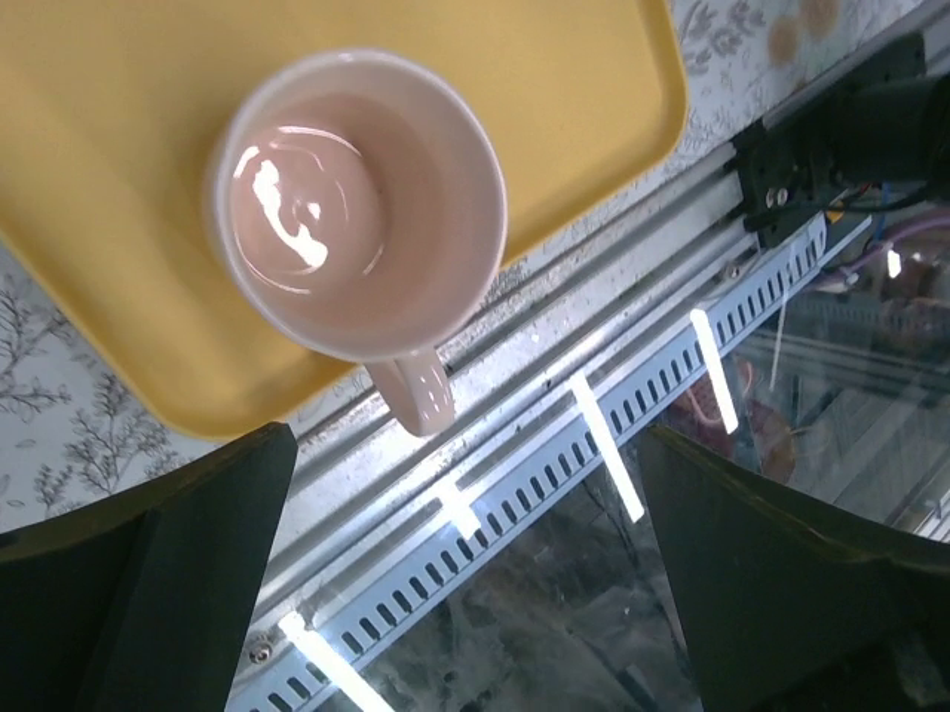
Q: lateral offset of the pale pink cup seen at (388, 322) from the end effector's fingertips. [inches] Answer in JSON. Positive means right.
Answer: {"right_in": -1.1}
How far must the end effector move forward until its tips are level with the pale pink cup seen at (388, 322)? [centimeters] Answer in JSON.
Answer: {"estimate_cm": 6.1}
